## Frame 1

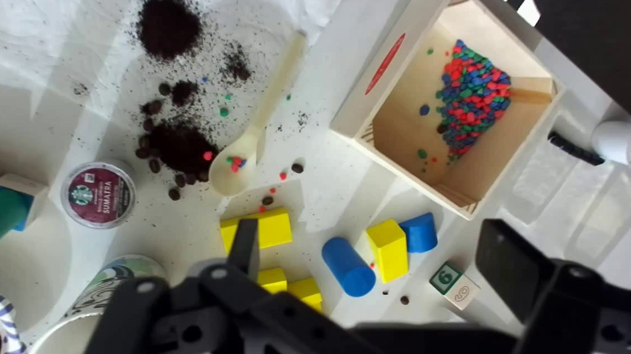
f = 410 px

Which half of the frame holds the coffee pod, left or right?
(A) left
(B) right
(A)
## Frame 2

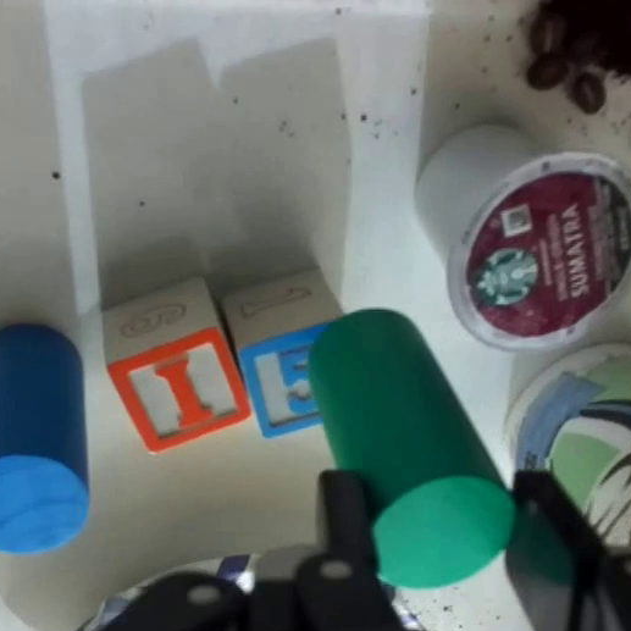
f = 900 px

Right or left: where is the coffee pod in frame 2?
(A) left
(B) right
(B)
